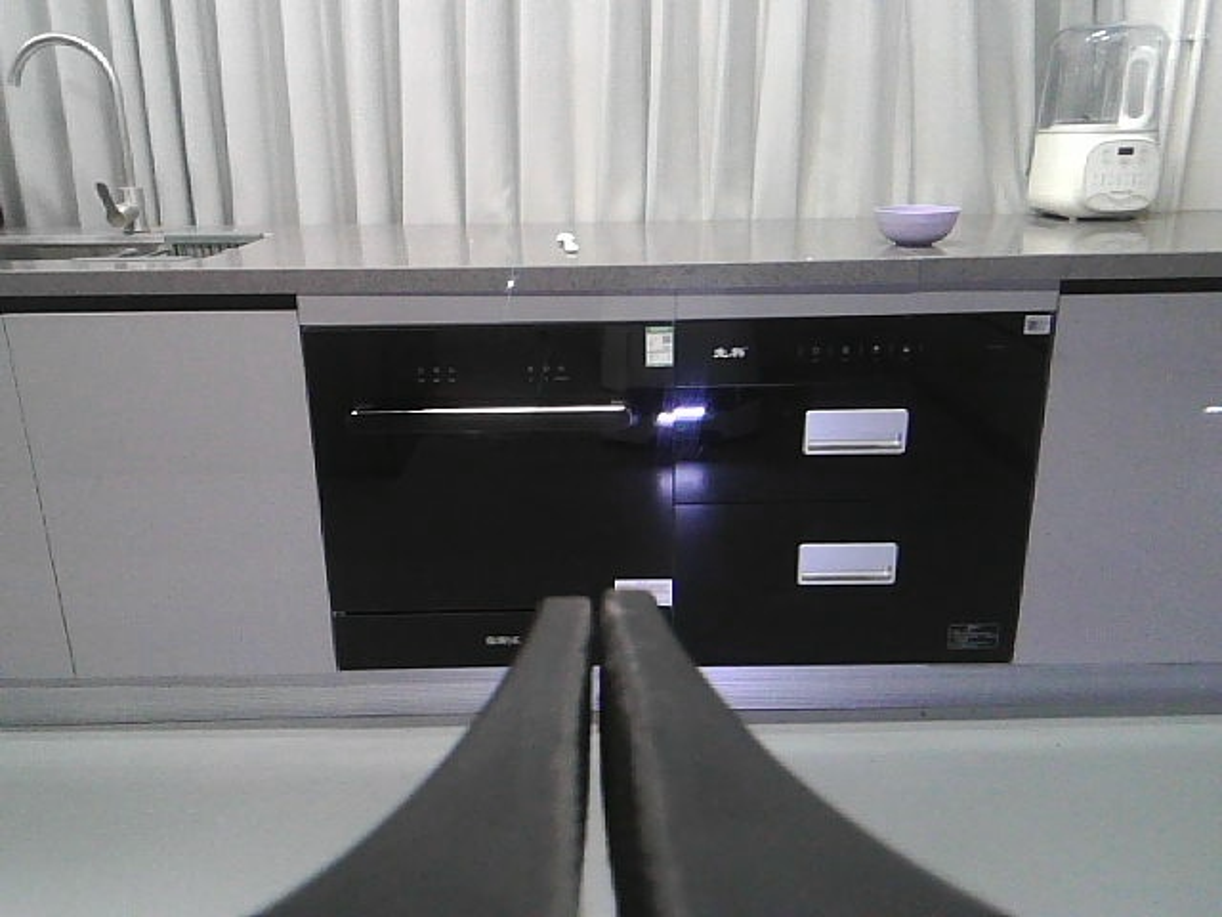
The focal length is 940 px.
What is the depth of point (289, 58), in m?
1.96
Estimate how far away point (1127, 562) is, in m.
1.59
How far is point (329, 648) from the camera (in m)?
1.65
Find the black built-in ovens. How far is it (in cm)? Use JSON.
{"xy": [669, 480], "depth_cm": 154.8}
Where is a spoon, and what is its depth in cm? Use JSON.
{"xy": [566, 241], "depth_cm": 164.8}
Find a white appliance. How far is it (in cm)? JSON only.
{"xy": [1096, 125], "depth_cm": 182.4}
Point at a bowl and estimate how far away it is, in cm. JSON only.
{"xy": [917, 224], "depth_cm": 149.7}
